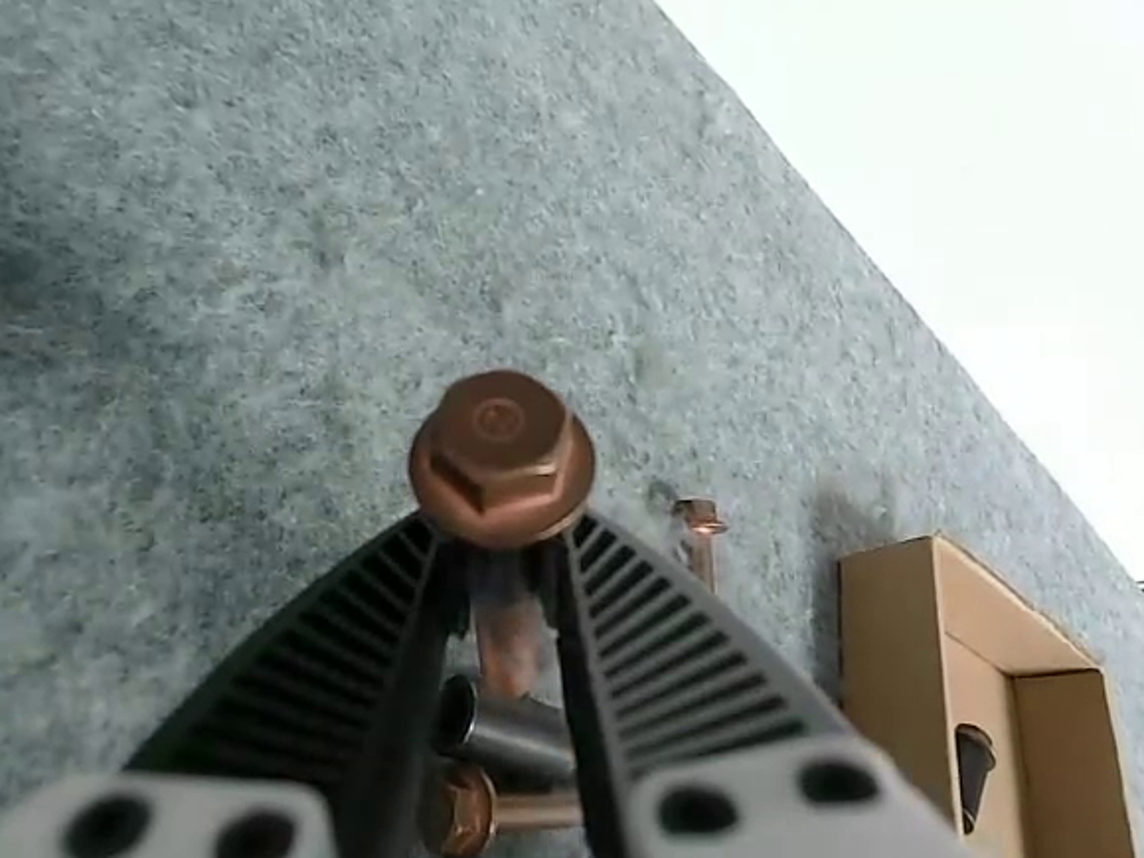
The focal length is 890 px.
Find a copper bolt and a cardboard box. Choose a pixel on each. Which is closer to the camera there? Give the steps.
Copper bolt: at (500, 457), depth ≈ 10.5 cm
Cardboard box: at (982, 637), depth ≈ 38.6 cm
Depths: 10.5 < 38.6
Closer: copper bolt
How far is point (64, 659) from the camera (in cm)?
15.5
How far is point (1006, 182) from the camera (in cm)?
42.4
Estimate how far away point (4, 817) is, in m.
0.142
